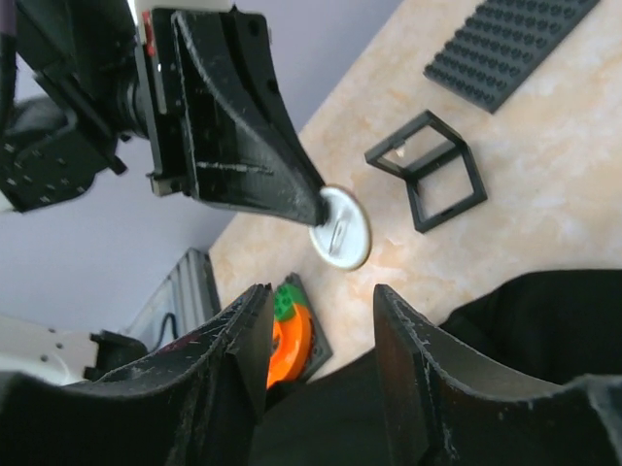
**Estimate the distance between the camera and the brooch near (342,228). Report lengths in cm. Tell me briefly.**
20.0 centimeters from the camera.

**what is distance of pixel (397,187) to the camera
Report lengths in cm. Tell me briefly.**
Maybe 44.4 centimeters.

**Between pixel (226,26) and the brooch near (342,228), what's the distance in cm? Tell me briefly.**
Straight line: 12.4 centimeters.

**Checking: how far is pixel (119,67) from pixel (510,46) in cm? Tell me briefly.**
Somewhere around 34.6 centimeters.

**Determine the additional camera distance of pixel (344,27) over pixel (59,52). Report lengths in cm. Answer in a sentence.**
I'd say 39.5 centimeters.

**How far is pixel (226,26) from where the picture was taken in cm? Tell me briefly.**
About 22.3 centimeters from the camera.

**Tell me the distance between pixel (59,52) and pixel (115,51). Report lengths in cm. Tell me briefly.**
Roughly 3.2 centimeters.

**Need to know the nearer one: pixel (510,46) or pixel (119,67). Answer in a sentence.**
The closer one is pixel (119,67).

